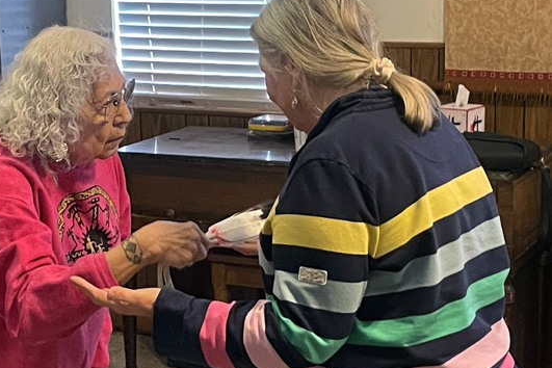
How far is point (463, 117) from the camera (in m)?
3.178
